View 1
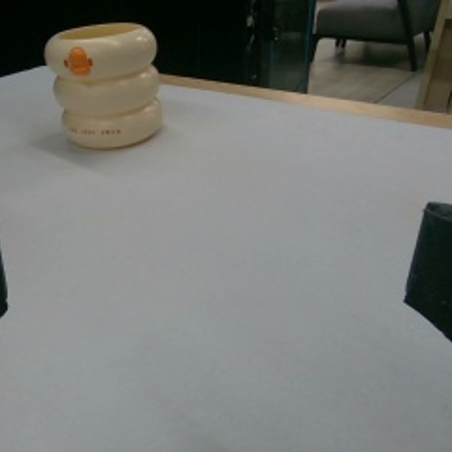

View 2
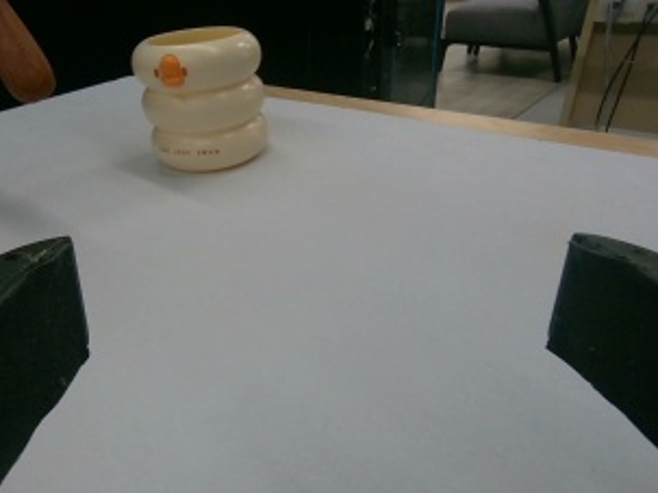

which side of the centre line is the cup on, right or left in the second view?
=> Left
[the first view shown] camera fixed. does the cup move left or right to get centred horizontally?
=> Right
